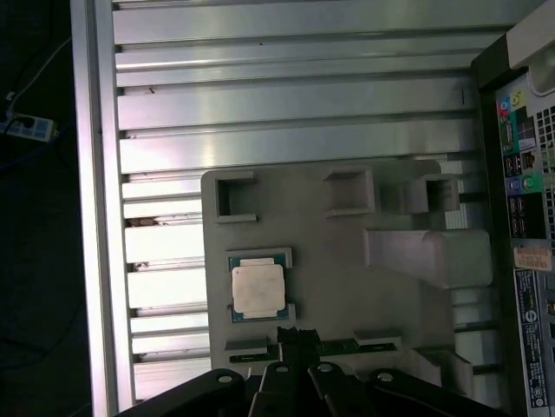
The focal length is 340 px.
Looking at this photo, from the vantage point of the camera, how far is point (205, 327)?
0.994 feet

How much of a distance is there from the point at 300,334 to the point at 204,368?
0.183 meters

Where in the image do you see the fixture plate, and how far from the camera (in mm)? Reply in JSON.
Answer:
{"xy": [338, 261], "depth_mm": 303}

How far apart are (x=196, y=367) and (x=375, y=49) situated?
33.3 cm

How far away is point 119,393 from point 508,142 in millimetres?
402

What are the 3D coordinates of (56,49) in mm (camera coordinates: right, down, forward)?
(-736, -542, 1131)

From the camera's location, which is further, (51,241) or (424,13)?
(51,241)

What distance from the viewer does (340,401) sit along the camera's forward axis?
0.093 meters

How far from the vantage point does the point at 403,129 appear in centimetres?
31.8

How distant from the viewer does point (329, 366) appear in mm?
117

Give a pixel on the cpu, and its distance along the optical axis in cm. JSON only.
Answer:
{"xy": [257, 288], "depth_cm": 28.5}

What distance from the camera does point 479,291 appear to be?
314 mm

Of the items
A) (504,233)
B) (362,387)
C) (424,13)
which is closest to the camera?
(362,387)

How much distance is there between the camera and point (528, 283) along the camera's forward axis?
0.977 feet

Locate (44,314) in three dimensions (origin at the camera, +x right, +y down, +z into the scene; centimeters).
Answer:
(-74.9, 32.6, 109.2)

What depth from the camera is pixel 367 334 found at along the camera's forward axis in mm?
291

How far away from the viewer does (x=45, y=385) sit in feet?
3.585

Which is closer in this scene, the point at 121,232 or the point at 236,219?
the point at 236,219

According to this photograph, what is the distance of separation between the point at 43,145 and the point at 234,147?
1.086 meters
